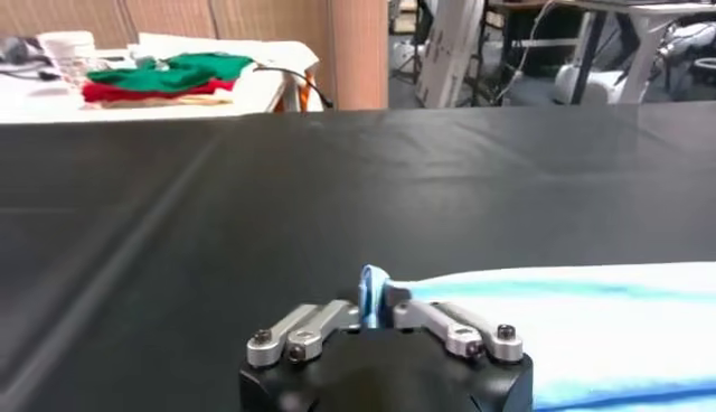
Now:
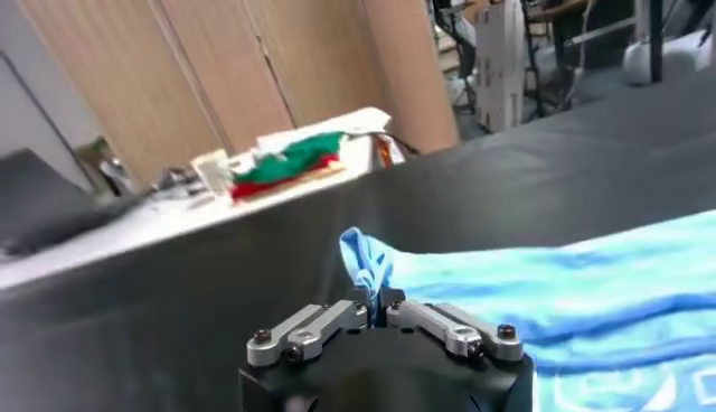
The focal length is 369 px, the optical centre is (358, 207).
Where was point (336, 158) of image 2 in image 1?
[228, 86]
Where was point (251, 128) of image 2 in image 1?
[163, 21]
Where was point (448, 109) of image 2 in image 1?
[384, 70]
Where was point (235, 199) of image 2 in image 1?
[87, 100]
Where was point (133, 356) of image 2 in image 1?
out of view
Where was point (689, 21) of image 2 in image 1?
[614, 60]
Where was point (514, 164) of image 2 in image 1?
[406, 149]
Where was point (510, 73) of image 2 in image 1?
[457, 54]
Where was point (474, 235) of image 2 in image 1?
[330, 221]
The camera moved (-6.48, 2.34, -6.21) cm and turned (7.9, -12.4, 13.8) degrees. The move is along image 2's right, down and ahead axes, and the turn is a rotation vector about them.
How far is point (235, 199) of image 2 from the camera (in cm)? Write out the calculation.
In image 1: (87, 100)
Lens distortion: small
Without the rotation = (87, 100) rotated by (-7.9, 12.4, -13.8) degrees = (188, 212)
Parallax in x = 188 - 235 = -47 px
Pixels from centre = 188 - 358 = -170 px
Depth = (focal length · move right - pixels from centre · move ahead) / parallax = (369 · (-6.48) - (-170) · (-6.21)) / (-47) = (-2391.12 - 1055.7) / (-47) = -3446.82 / (-47) = 73.3 cm
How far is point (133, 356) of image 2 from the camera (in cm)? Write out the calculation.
In image 1: out of view, so can't triangulate
Estimated depth ≈ 39.3 cm
